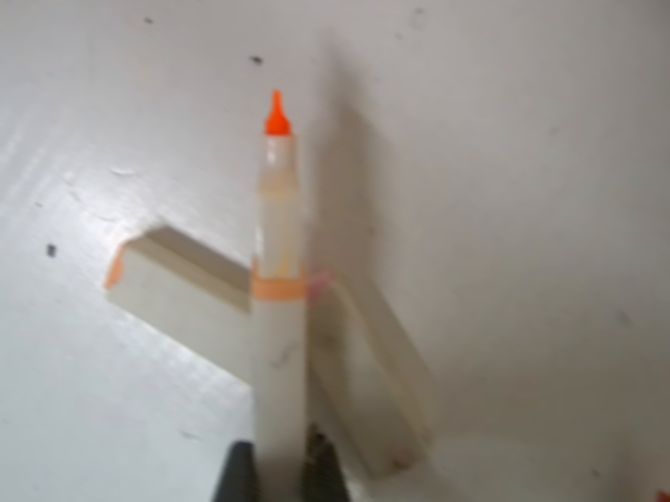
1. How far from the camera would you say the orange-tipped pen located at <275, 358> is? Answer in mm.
about 82 millimeters
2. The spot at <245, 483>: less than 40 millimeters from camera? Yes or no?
no
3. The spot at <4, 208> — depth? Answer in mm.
about 104 millimeters
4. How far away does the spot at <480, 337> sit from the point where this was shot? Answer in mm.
about 102 millimeters
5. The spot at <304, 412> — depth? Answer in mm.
about 87 millimeters
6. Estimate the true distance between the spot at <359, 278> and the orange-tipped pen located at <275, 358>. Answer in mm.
about 26 millimeters
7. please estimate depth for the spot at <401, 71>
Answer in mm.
about 91 millimeters
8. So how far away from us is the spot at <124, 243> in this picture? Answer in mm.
about 99 millimeters
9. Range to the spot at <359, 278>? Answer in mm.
about 101 millimeters
